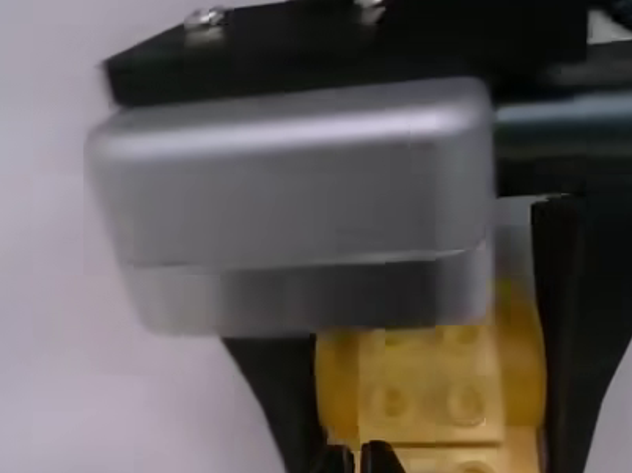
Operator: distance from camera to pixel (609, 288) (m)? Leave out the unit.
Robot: 0.117
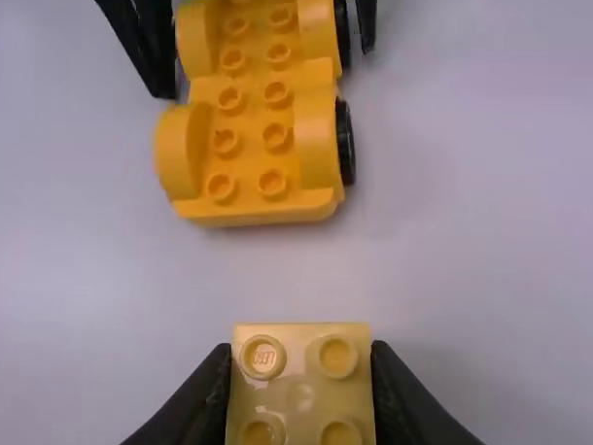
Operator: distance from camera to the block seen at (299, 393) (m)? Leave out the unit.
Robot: 0.081
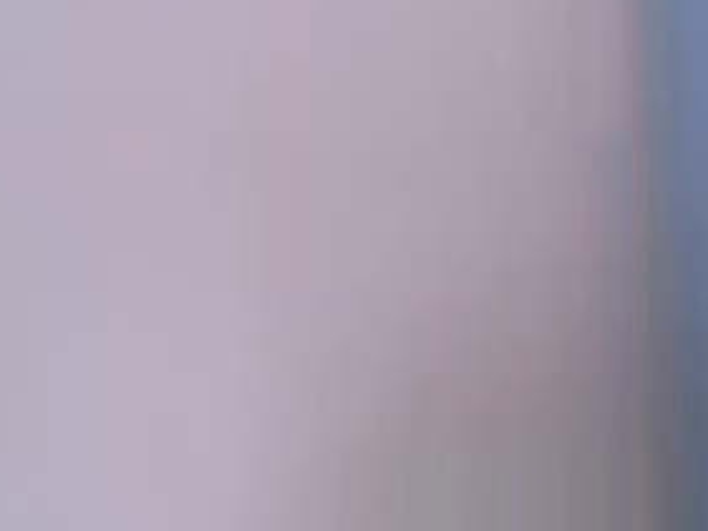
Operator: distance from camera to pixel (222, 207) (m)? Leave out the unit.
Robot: 0.270
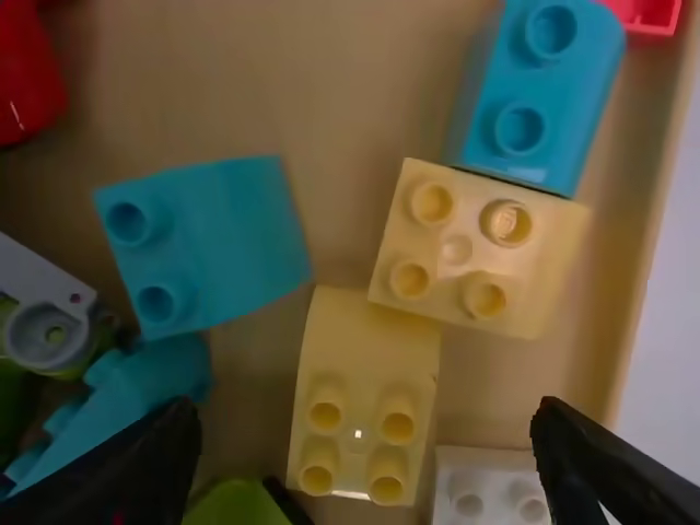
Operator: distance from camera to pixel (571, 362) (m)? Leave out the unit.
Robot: 0.115
